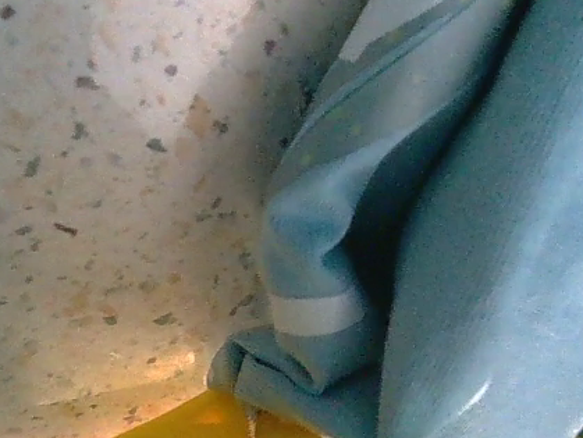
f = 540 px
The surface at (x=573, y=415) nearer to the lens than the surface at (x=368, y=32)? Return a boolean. False
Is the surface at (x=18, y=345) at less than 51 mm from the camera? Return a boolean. False
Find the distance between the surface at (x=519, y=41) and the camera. 67 mm.
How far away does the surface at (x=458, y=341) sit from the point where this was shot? 70 mm.
